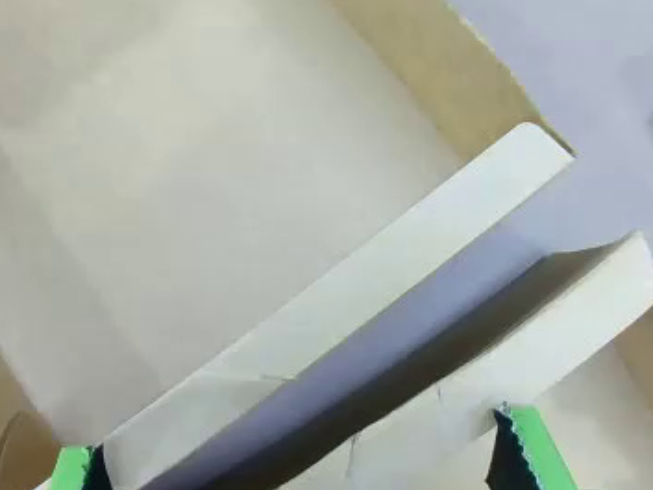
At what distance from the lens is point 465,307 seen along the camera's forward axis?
9.28 inches

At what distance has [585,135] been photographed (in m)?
0.242

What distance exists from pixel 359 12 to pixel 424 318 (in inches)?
4.36

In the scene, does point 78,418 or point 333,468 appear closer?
point 333,468

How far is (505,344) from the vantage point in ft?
0.477

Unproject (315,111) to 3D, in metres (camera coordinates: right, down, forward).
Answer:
(-0.004, -0.049, 0.245)

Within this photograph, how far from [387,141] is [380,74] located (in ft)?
0.085

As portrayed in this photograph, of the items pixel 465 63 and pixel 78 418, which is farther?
pixel 78 418

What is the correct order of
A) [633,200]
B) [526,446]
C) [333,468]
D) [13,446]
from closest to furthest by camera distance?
[526,446]
[333,468]
[13,446]
[633,200]

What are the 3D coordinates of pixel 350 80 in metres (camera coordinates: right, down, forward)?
(0.010, -0.061, 0.246)

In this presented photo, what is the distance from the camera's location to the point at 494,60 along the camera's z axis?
15.9 centimetres

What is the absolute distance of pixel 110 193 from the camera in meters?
0.244

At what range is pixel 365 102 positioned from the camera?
0.804ft

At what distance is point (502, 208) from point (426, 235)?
2.0 centimetres

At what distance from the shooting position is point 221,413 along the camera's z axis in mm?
144

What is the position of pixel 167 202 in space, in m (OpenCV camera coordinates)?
(-0.059, -0.016, 0.243)

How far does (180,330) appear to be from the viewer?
9.38 inches

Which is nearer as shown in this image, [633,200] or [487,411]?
[487,411]

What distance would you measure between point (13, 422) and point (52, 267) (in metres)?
0.062

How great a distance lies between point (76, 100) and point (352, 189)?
0.372 ft

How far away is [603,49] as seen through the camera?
24.6 cm

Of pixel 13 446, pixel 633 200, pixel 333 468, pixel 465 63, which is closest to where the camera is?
pixel 333 468

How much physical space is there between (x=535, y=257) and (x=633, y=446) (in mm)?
83
